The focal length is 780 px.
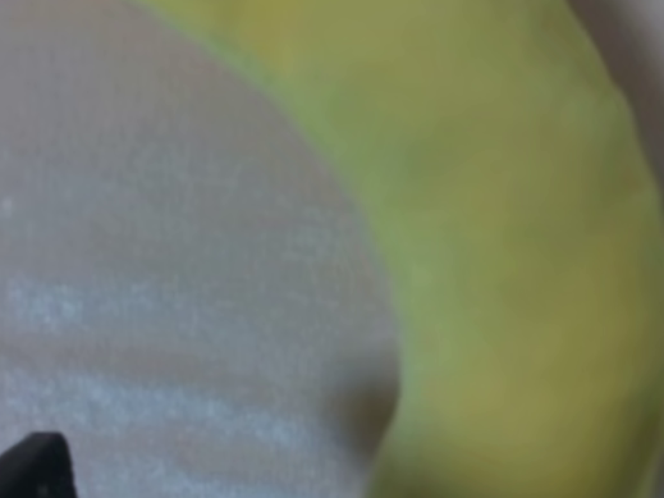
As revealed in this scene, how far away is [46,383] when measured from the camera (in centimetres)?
17.7

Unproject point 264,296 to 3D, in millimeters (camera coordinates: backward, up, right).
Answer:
(-163, -10, -14)

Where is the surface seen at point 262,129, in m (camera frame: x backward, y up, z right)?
(-0.157, 0.024, -0.014)

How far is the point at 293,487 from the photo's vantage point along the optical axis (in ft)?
0.561

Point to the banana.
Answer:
(505, 204)

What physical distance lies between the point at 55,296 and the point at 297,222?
0.186 feet

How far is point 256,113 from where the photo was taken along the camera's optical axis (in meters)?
0.157

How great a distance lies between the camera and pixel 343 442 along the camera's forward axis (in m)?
0.168

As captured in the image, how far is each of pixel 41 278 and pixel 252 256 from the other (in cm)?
4.7

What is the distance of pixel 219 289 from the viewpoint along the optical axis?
165 millimetres

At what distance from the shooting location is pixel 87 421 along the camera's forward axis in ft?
0.580

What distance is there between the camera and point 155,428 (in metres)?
0.174

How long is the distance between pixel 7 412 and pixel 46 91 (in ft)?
0.240

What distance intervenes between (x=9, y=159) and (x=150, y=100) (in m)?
0.034

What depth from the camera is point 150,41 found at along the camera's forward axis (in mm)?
157
